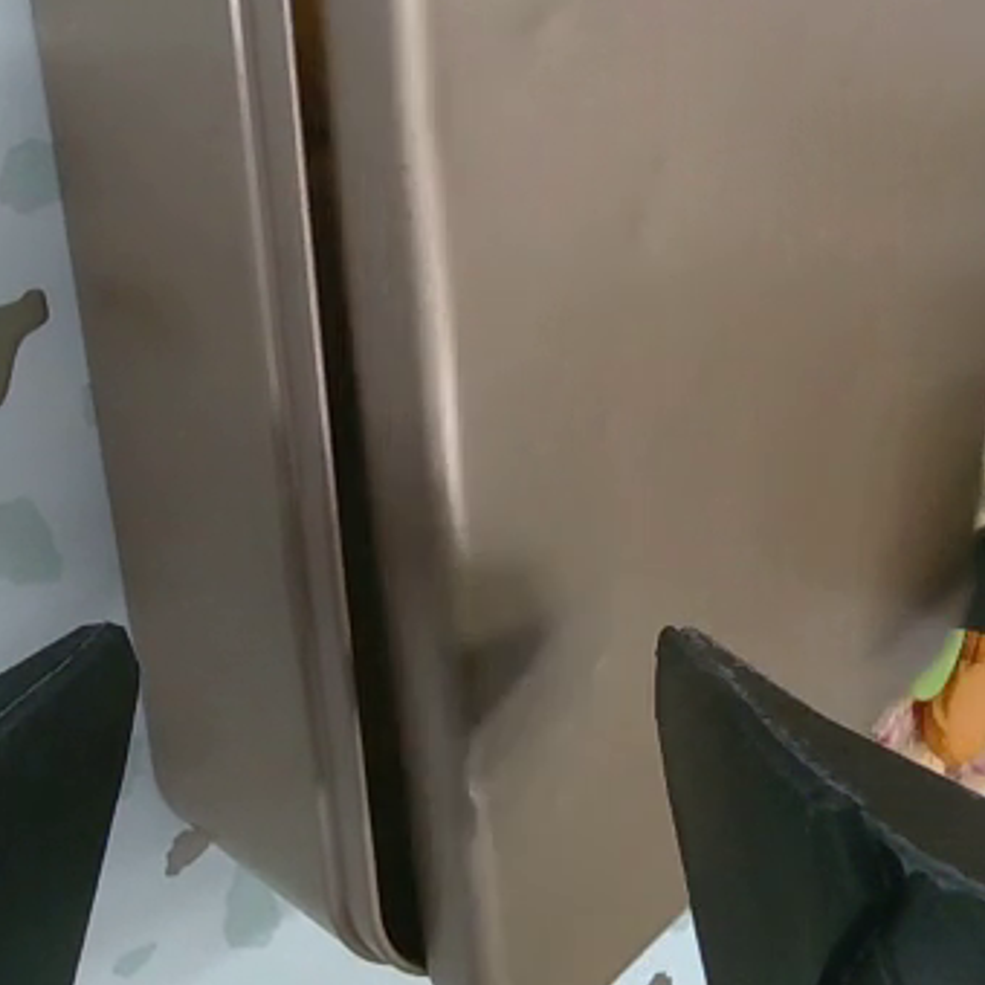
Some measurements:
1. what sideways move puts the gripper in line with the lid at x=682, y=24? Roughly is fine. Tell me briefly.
It comes to 4 cm right.
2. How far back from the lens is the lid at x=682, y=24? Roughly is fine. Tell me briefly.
15 cm, roughly.
